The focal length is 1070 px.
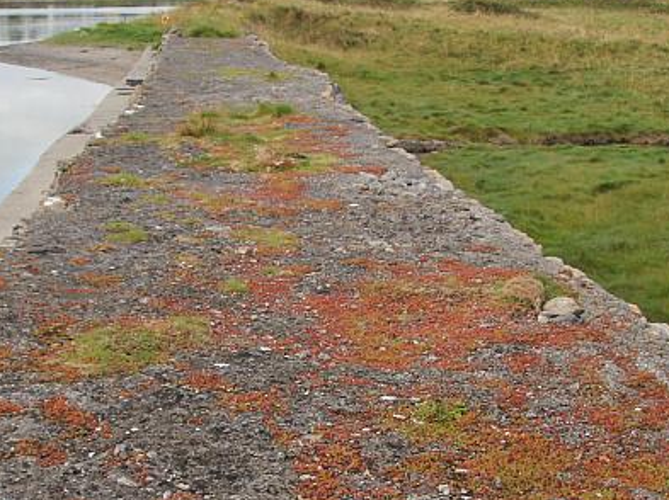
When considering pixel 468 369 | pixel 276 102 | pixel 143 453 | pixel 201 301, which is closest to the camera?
pixel 143 453

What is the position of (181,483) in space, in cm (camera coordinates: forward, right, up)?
(490, -71, -109)

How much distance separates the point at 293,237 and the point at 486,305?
2.54m

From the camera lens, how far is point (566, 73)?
27.9 metres

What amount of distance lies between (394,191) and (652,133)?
908 cm

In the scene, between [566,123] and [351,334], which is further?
[566,123]

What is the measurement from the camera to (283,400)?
19.4 ft

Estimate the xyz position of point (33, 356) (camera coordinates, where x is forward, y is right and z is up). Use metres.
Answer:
(6.48, -1.85, -0.65)

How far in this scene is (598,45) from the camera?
33.5 meters

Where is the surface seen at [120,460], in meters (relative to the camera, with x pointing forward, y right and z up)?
(5.13, -1.05, -1.02)

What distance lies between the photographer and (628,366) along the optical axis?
21.7ft

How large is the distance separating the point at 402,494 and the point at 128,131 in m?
12.1

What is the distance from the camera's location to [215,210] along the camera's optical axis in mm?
10891

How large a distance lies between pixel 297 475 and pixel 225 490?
0.37 metres

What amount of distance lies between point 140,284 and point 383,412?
9.91 ft

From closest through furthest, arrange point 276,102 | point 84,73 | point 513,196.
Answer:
point 513,196 → point 276,102 → point 84,73

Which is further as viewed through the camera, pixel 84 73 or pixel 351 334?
pixel 84 73

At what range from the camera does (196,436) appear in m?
5.44

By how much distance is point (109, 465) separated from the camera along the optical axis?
16.6 feet

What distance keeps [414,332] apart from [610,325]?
1.38 m

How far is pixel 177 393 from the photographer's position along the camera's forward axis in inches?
236

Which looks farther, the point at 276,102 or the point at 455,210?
the point at 276,102

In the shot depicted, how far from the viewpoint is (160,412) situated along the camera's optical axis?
5720 mm
